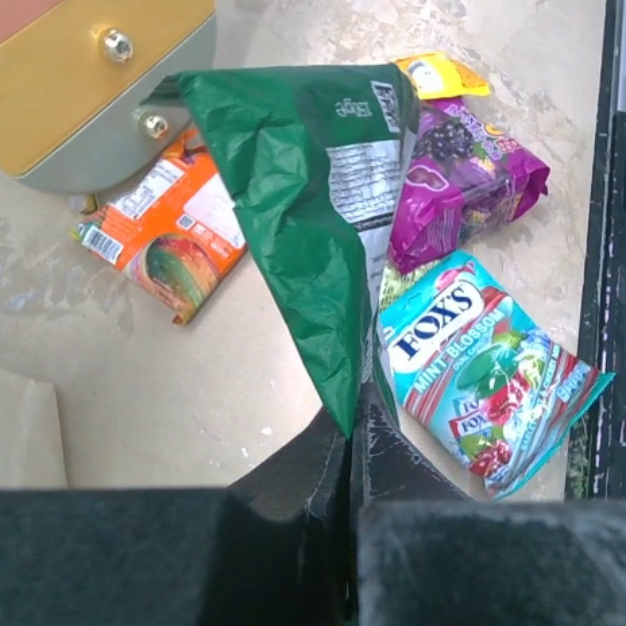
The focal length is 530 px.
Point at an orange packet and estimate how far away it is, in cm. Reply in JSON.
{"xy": [170, 234], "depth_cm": 42.9}
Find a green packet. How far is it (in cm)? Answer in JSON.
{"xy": [312, 143], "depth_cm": 11.2}
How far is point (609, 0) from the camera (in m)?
0.640
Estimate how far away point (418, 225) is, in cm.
40.1
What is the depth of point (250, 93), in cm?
10.5
